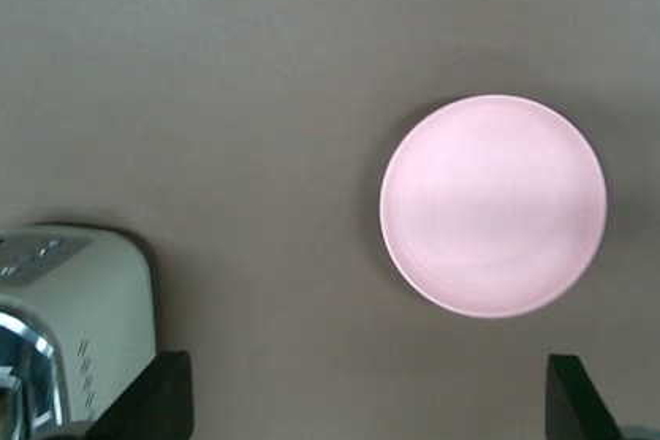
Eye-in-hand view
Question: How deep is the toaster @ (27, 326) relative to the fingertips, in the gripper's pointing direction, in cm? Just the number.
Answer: 21.8

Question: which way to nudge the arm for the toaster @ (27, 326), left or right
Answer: left

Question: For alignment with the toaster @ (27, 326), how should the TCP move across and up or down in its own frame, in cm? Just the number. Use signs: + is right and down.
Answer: -23.2, 6.3

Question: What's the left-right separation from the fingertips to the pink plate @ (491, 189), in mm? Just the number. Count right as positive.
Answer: 87

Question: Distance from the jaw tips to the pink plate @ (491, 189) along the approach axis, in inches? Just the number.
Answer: 15.8

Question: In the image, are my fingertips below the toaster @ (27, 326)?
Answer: yes

